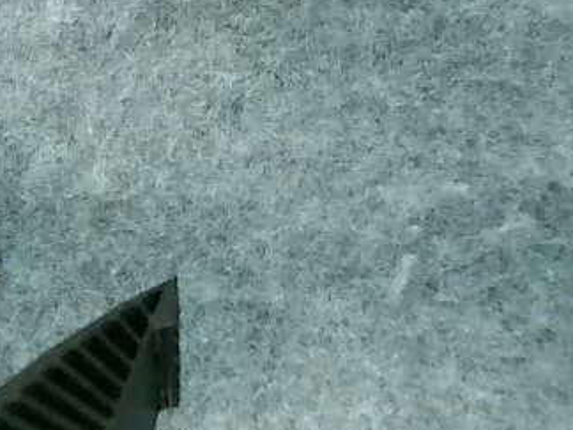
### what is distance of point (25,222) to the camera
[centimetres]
16.6

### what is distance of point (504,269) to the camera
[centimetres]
15.3

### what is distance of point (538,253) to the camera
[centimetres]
15.2

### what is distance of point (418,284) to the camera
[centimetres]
15.5

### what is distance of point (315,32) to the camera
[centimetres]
16.1

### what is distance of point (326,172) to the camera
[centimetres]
15.8

